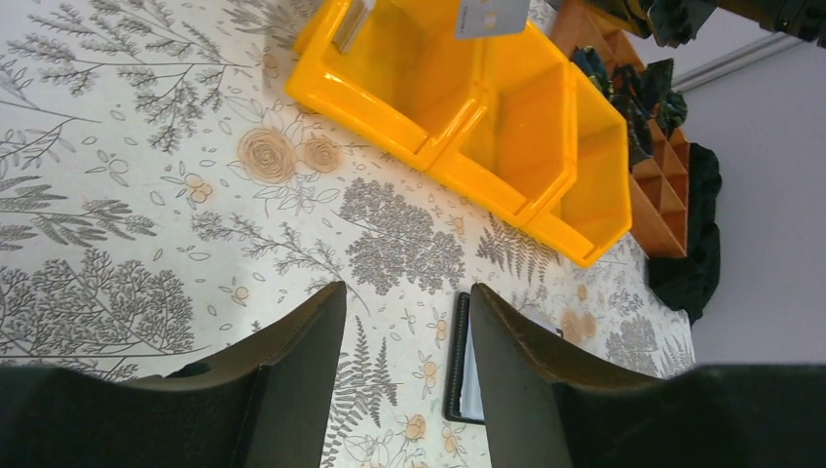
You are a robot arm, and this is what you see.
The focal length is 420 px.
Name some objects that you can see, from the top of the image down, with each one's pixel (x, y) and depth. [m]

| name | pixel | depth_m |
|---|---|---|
| yellow plastic bin | [405, 84] | 0.380 |
| black cloth | [640, 97] | 0.601 |
| yellow plastic bin | [514, 157] | 0.435 |
| brown compartment organizer | [658, 186] | 0.614 |
| yellow plastic bin | [595, 212] | 0.479 |
| black cloth | [689, 283] | 0.614 |

